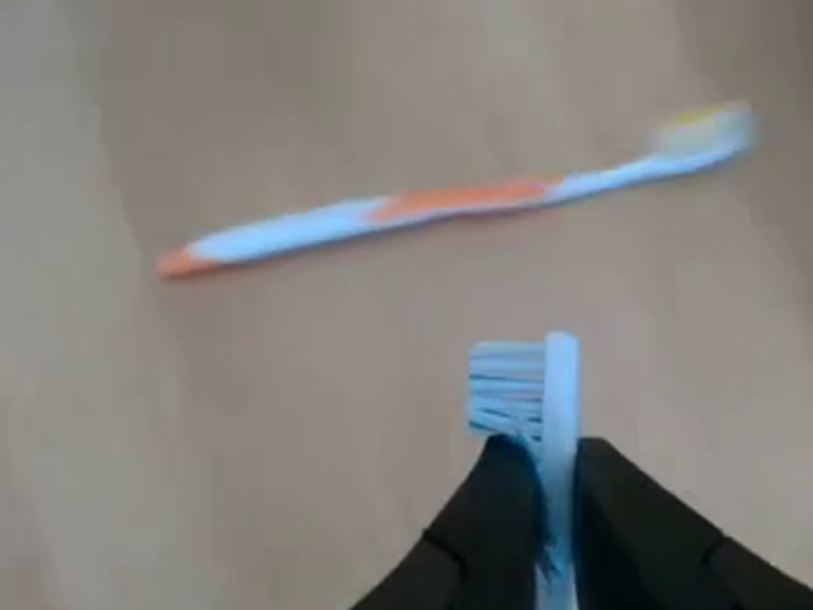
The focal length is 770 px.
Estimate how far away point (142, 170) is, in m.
0.221
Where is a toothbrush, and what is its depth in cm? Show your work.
Position in the image: (705, 137)
Edge pixels: (162, 275), (752, 128)
Apparent size = sqrt((752 - 162)^2 + (275 - 128)^2) = 608 px
Actual size ≈ 19.2 cm
Distance from the camera = focal length * actual size / apparent size = 770 * 19.2 / 608 = 24.3 cm
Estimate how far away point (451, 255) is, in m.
0.231
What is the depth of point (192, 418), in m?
0.213
